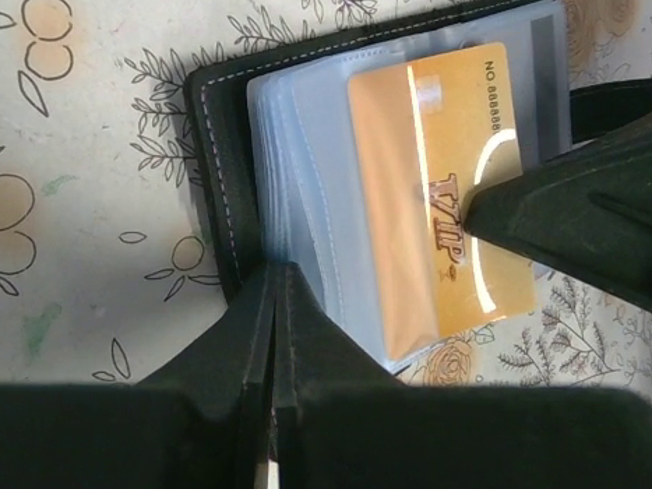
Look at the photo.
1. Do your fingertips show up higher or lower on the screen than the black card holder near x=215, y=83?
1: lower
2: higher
1
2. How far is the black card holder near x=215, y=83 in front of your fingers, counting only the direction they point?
2.4 cm
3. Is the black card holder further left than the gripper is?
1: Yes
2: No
1
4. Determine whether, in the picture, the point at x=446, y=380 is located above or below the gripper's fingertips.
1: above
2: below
2
